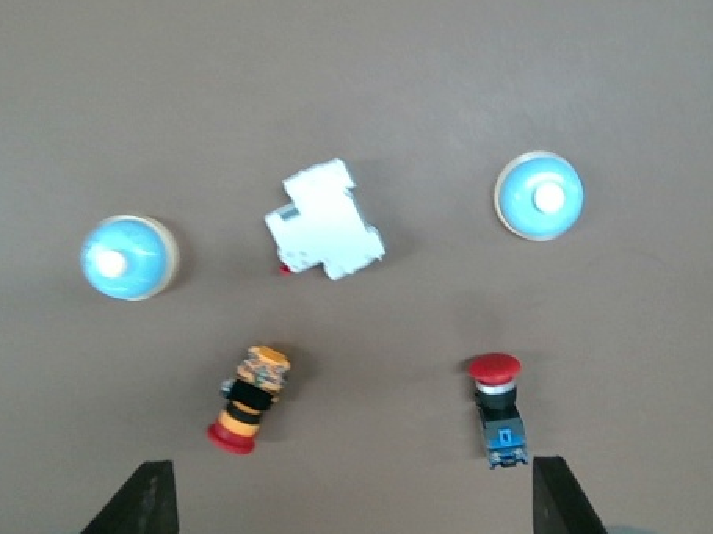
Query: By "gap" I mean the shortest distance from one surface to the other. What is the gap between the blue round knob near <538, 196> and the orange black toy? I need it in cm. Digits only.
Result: 18.8
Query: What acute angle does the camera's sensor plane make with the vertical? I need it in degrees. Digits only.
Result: 80
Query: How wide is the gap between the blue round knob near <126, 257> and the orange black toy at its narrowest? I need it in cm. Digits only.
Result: 7.6
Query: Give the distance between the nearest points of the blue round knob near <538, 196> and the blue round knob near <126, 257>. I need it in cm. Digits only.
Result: 23.5
